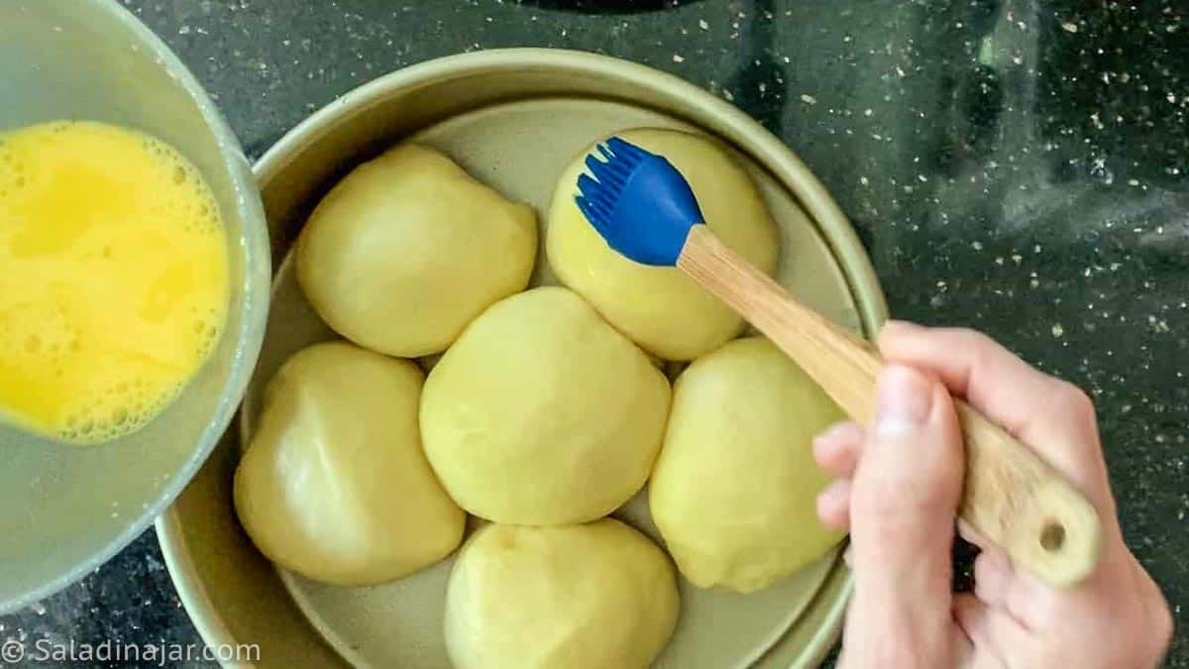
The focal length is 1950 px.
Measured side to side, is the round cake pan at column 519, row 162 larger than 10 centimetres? Yep
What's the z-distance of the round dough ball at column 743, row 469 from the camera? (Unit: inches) 24.7 inches
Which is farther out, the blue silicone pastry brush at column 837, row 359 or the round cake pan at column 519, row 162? The round cake pan
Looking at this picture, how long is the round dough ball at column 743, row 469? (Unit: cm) 8.2 centimetres
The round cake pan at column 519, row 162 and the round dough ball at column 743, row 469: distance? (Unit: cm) 14.2 centimetres
